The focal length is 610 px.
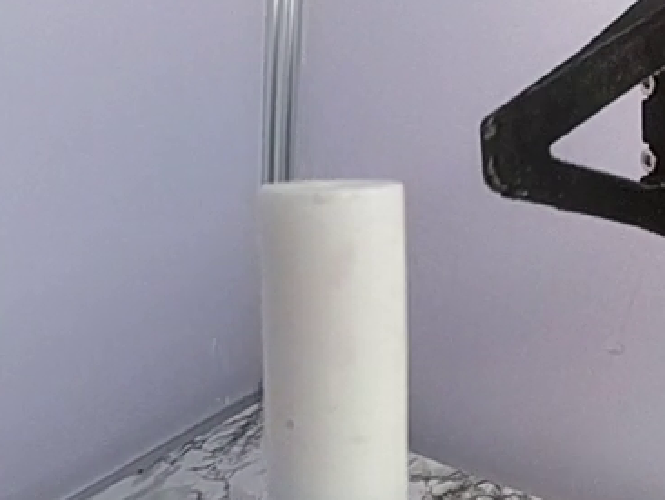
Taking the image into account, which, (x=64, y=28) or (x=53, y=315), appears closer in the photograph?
(x=64, y=28)

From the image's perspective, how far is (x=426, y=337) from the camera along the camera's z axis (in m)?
0.731

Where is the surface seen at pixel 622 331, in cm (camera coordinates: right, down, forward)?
(30.4, 8.3, 59.2)

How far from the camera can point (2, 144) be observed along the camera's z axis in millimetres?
494

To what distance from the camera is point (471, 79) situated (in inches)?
24.97

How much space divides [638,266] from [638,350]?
89mm

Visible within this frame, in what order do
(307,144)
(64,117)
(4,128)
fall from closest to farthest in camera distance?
(4,128), (64,117), (307,144)

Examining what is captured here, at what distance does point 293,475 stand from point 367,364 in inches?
0.60

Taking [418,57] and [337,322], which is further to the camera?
[418,57]

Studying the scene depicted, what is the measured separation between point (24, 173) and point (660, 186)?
1.740 ft

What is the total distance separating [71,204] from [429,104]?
39.5 centimetres

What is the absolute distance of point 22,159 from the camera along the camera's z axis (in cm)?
51.3

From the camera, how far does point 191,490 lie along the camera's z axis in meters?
0.620

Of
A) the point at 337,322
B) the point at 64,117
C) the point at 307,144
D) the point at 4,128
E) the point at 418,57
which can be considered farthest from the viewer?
the point at 307,144

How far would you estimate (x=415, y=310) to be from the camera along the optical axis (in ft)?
2.404

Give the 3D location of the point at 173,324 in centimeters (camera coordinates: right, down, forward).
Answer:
(-18.9, 8.7, 70.8)

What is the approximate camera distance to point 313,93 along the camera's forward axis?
2.475 ft

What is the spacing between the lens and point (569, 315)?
2.044 feet

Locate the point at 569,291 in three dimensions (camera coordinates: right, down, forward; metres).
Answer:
(0.252, 0.042, 0.619)

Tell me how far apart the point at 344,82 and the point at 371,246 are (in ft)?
2.288

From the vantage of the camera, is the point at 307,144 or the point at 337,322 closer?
the point at 337,322

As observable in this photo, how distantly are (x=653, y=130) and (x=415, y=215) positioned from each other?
56.5 cm

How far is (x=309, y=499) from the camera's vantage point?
6.3cm
